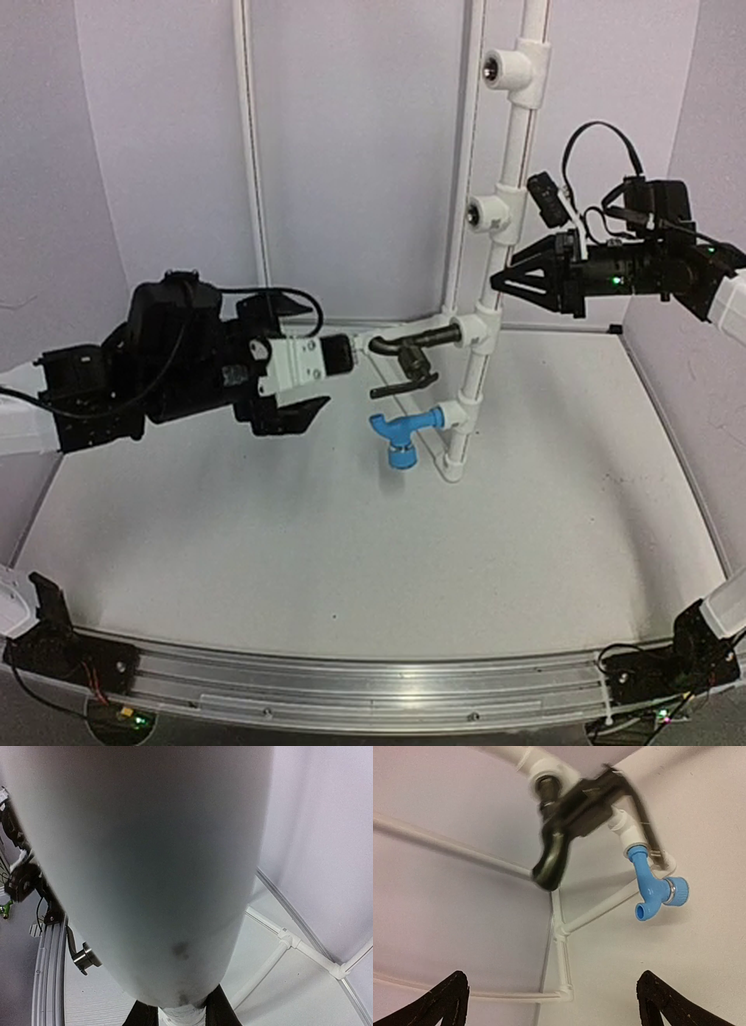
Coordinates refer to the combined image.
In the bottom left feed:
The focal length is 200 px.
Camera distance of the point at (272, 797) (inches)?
23.8 in

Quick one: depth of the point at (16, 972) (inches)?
16.9 in

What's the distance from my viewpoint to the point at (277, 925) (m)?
0.531 m

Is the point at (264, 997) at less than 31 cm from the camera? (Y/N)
N

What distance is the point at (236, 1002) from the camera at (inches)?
15.5 in

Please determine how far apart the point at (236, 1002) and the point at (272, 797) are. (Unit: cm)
63.7 cm

